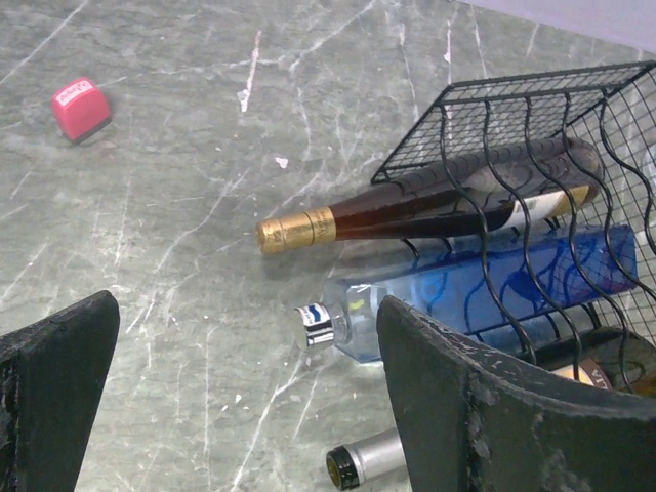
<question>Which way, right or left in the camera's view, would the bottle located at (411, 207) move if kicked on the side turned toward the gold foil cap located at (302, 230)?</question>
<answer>Right</answer>
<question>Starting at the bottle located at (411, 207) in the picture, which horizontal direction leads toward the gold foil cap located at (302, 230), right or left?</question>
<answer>Left</answer>
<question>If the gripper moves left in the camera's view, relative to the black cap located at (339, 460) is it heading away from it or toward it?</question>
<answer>Away from it</answer>
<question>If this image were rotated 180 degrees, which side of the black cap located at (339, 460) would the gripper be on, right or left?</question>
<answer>Right</answer>
